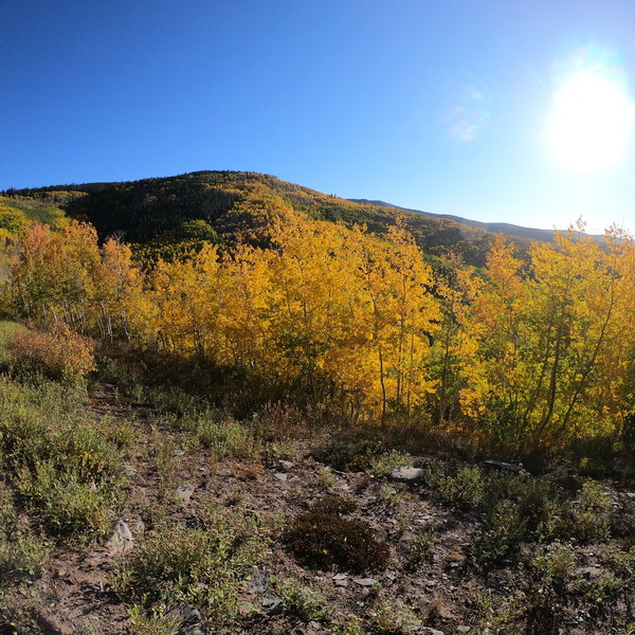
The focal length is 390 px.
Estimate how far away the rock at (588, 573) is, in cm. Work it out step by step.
Endpoints: (576, 574), (602, 572)
Physical span ≈ 38.5 cm
Apparent span = √((602 − 576)² + (574 − 572)²) = 26 px
Distance = focal length × physical span / apparent span = 390 × 38.5 / 26 = 577.5 cm
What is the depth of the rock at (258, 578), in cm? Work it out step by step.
Endpoints: (258, 567), (258, 592)
Physical span ≈ 31.6 cm
Apparent span = 592 − 567 = 25 px
Distance = focal length × physical span / apparent span = 390 × 31.6 / 25 = 493.0 cm
